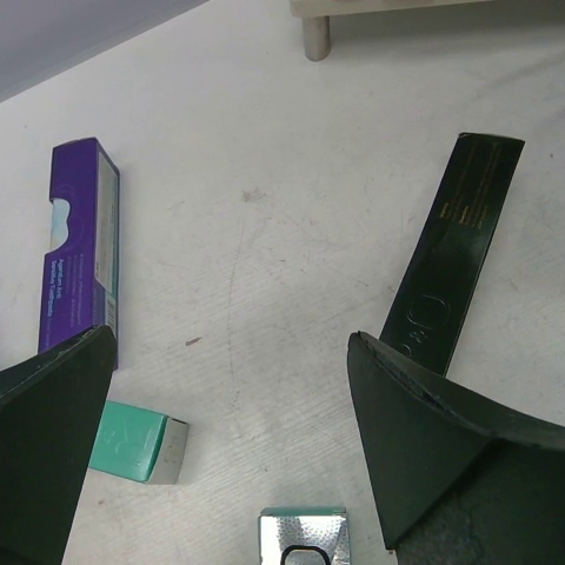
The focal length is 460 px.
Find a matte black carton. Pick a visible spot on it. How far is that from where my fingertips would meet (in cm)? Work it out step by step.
Where the fingertips would meet: at (229, 341), depth ≈ 14.9 cm
Matte black carton: at (453, 246), depth ≈ 27.8 cm
Forward = object depth − fingertip depth = 27.8 − 14.9 = 12.9 cm
Right of the fingertips ≈ 13.1 cm
Down from the fingertips ≈ -4.2 cm
Distance = √(forward² + right² + down²) = √(12.9² + 13.1² + (-4.2)²) = 18.9 cm
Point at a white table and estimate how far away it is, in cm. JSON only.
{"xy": [259, 143], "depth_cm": 40.4}
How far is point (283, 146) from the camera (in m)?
0.397
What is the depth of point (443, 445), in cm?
7.8
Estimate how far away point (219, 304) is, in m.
0.348
